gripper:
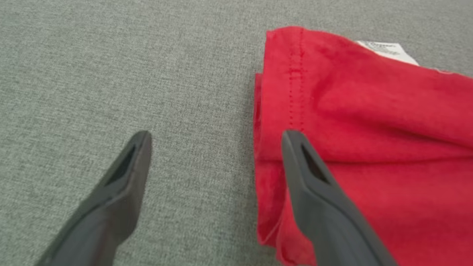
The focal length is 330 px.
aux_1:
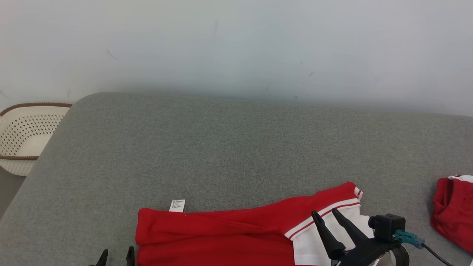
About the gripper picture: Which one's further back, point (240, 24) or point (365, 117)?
point (240, 24)
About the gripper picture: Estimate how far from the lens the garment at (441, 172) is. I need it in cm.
roughly 15.1 cm
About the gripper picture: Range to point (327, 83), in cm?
roughly 15.0 cm
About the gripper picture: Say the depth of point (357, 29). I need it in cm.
roughly 22.9 cm
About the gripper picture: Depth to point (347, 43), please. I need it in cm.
roughly 15.7 cm
